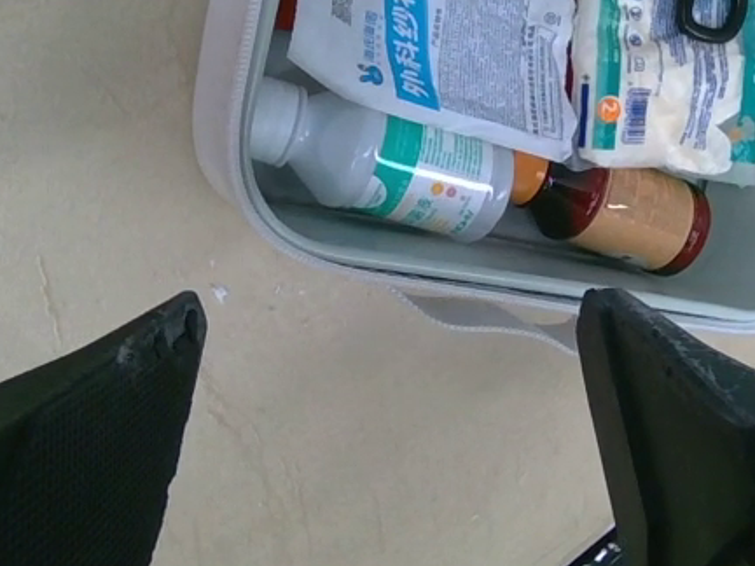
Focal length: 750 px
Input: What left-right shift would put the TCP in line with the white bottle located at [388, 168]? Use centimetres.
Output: left: 1.1 centimetres
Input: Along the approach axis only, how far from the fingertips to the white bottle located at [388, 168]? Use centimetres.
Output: about 9.3 centimetres
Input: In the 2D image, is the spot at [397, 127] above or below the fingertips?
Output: above
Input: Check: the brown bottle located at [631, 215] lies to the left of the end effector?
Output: nope
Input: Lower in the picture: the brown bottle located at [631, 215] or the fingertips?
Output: the fingertips
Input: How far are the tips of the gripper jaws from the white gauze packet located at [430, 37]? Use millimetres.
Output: about 132 millimetres
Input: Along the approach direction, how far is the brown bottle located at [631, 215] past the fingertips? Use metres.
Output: about 0.113 metres
